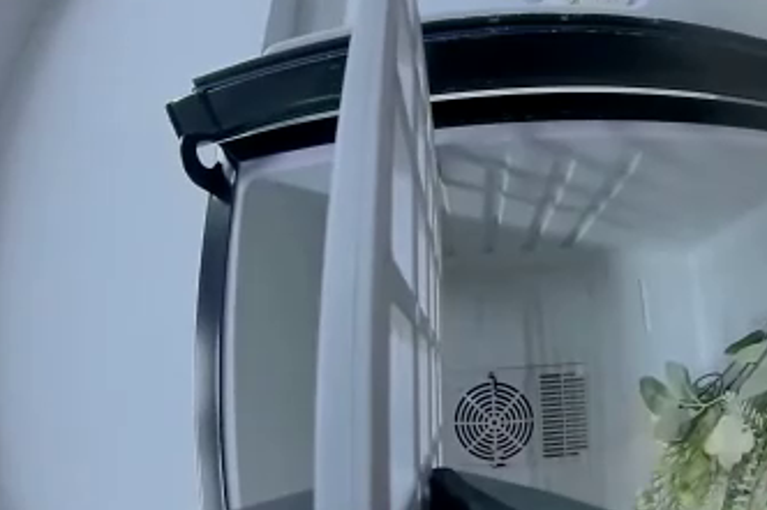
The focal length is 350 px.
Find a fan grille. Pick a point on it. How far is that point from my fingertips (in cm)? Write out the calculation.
Where the fingertips would meet: at (402, 472), depth ≈ 10.7 cm
Fan grille: at (493, 416), depth ≈ 36.2 cm
Ahead = object depth - fingertip depth = 36.2 - 10.7 = 25.5 cm
Right of the fingertips ≈ 8.1 cm
Down from the fingertips ≈ 6.3 cm
Distance = sqrt(ahead^2 + right^2 + down^2) = sqrt(25.5^2 + 8.1^2 + 6.3^2) = 27.5 cm
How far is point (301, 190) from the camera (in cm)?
22.0
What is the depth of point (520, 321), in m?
0.373
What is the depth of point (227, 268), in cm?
19.5
